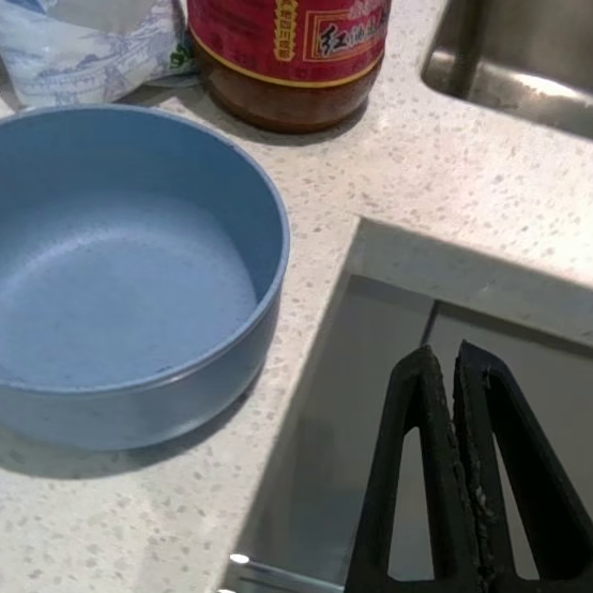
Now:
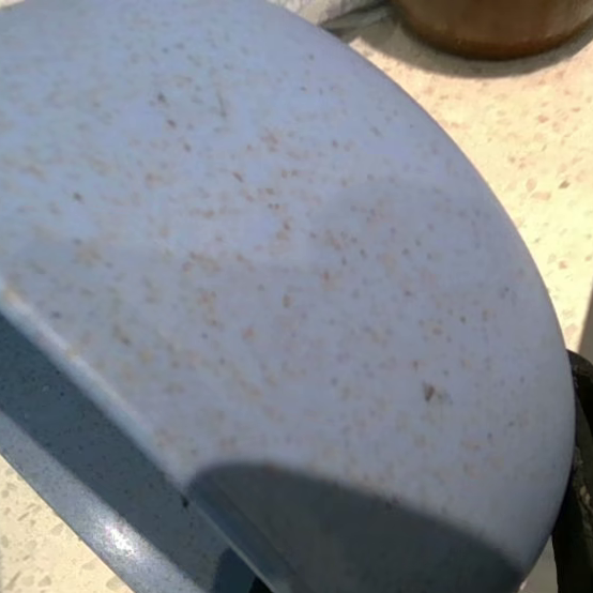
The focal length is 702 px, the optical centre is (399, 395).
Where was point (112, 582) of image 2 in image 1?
out of view
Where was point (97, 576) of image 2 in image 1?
out of view
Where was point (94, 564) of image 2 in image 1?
out of view
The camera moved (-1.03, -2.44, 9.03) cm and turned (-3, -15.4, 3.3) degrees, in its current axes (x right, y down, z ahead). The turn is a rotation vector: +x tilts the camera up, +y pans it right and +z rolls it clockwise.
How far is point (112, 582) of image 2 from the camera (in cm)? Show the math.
Match in image 1: out of view, so can't triangulate
Depth ~ 18.0 cm
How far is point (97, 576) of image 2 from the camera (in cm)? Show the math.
Match in image 1: out of view, so can't triangulate
Depth ~ 18.1 cm
